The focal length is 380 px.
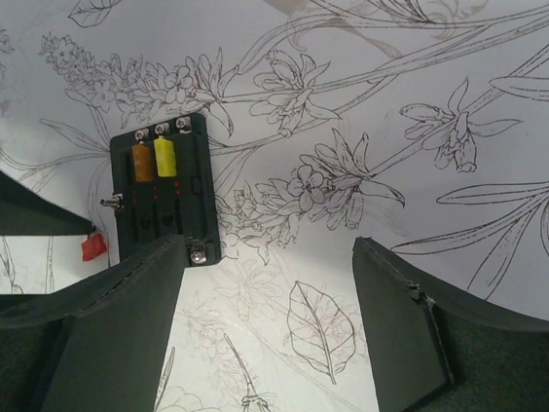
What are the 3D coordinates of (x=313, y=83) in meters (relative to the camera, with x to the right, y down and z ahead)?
(0.020, -0.061, 0.190)

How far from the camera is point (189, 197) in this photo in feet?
0.646

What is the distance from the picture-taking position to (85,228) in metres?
0.241

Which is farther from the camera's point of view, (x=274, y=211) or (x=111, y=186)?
(x=111, y=186)

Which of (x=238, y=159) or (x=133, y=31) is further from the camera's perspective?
(x=133, y=31)

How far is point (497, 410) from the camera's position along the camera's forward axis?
6.1 centimetres

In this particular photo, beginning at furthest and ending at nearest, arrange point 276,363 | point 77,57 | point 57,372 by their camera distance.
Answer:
1. point 77,57
2. point 276,363
3. point 57,372

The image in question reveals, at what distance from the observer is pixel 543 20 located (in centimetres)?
15.1

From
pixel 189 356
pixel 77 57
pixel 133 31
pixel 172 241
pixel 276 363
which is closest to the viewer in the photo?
pixel 172 241

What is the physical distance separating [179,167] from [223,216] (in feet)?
0.117

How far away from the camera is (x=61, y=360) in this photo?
0.210 ft

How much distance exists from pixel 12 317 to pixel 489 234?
16.3 centimetres

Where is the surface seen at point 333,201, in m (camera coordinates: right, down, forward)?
(0.028, -0.002, 0.186)

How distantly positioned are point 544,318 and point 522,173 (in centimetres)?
5.8

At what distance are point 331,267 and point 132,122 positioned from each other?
0.152 m

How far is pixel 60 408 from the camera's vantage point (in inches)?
2.71

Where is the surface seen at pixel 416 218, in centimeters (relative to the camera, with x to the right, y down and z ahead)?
(6.3, 0.6, 17.0)

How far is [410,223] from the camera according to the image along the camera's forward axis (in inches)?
6.73

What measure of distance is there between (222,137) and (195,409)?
0.154 m

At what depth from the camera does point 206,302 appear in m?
0.215

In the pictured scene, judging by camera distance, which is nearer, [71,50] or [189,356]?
[189,356]

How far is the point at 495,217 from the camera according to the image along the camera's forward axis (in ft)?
0.516

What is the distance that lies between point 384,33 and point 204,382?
0.670 feet
